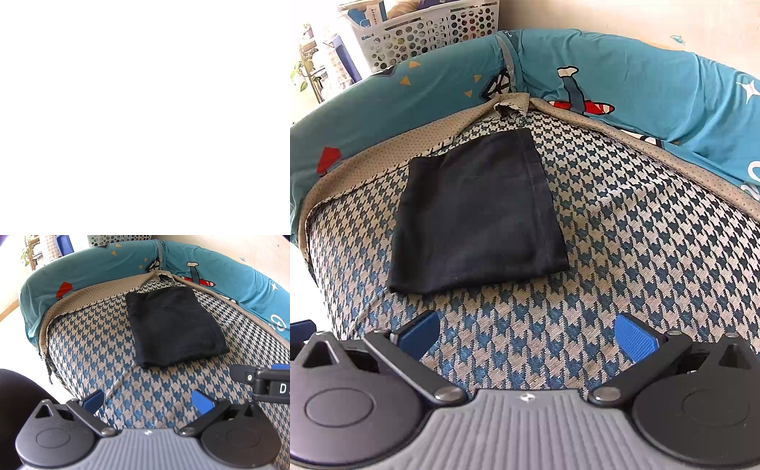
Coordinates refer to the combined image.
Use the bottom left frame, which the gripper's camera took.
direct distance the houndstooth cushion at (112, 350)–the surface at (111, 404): 0.102 m
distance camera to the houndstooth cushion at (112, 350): 0.253 m
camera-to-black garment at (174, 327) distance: 0.275 m
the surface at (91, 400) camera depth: 0.108 m
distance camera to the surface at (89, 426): 0.061 m
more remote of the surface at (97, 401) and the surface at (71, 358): the surface at (71, 358)
